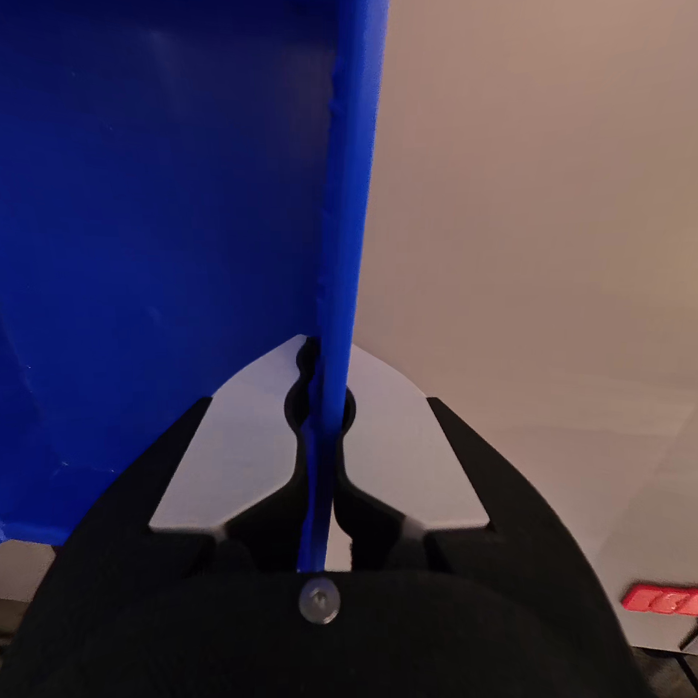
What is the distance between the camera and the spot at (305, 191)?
Approx. 15.5 cm
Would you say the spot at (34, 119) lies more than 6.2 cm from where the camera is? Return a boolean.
True
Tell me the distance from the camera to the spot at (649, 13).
Approx. 13.1 cm
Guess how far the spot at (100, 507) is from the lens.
Approx. 6.3 cm
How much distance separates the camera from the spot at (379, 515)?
Approx. 6.7 cm
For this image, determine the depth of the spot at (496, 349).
Approx. 19.0 cm
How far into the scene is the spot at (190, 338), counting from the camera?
Approx. 18.9 cm
